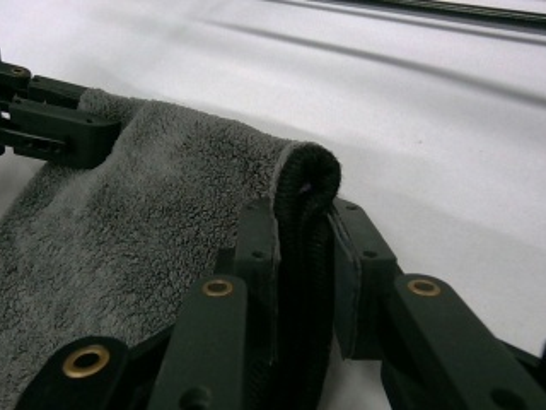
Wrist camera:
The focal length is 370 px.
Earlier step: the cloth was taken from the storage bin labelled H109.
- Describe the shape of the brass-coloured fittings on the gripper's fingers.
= They are round rings with a hole in the middle.
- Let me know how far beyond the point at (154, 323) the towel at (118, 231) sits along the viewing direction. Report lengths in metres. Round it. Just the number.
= 0.02
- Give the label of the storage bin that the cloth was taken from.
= The cloth was taken from the bin labelled H109.
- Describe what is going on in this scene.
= A black gripper in the foreground is pinching the edge of a grey fluffy cloth between its two jaws. Another black gripper at the left holds the cloth near its other top corner. Behind them is a plain white surface with a dark bar along the top right.
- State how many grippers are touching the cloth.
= Two grippers.
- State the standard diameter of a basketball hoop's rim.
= A standard basketball rim is 18 inches, or about 46 centimetres, in diameter.
